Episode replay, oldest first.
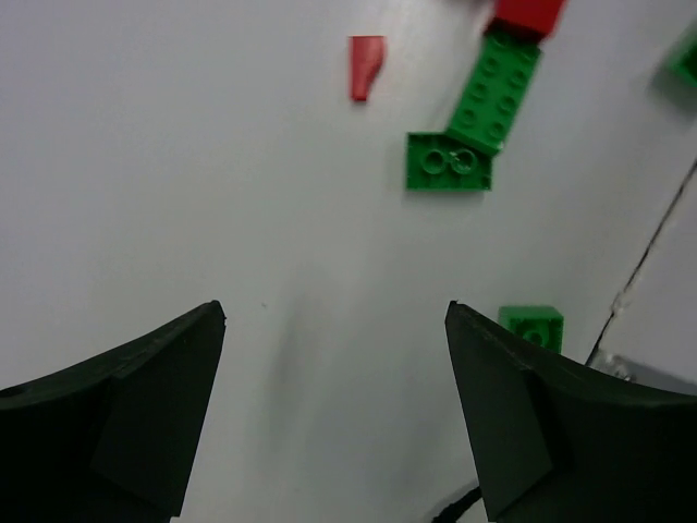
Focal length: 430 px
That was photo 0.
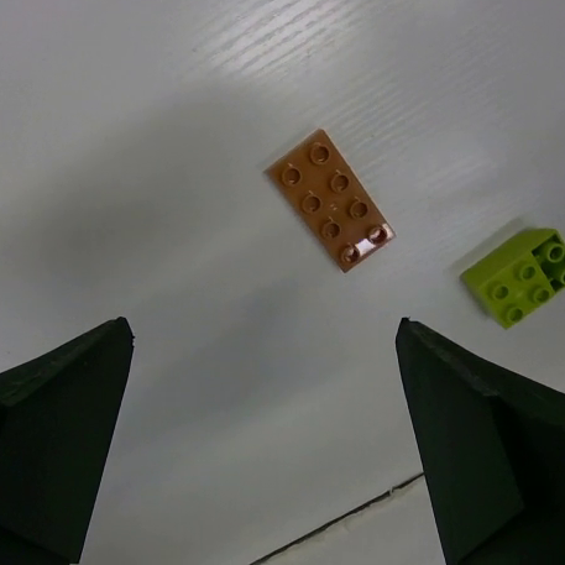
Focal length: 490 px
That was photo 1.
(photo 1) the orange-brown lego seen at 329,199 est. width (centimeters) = 3.2
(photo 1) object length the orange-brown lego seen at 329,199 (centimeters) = 6.3
